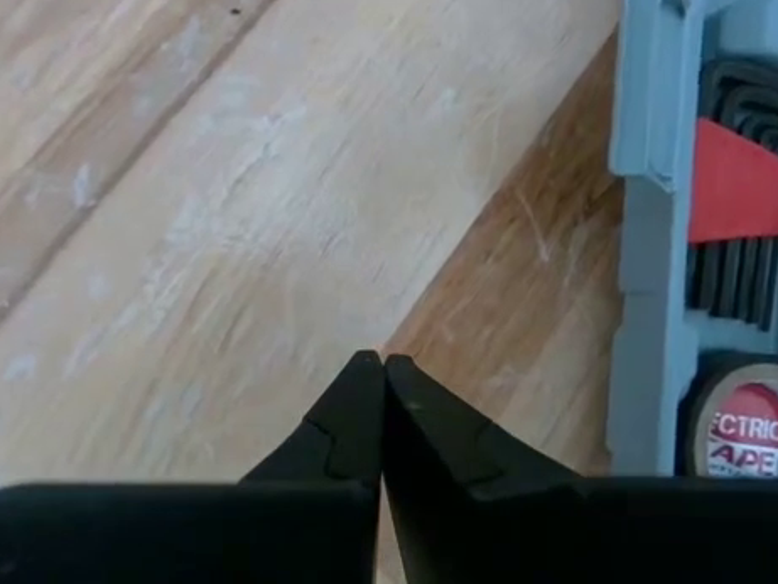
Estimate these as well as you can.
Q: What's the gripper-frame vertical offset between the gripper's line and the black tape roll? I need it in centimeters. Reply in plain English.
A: In tool coordinates, the vertical delta from the gripper's pointing axis to the black tape roll is 2.3cm down.
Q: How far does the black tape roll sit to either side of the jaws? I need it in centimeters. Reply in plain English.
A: The arm's lateral step to align the jaws with the black tape roll is 8.2cm to the right.
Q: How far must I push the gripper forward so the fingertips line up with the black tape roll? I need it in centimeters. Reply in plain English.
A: Counting only the direction the gripper points, the black tape roll is ahead of the jaw tips by 1.0cm.
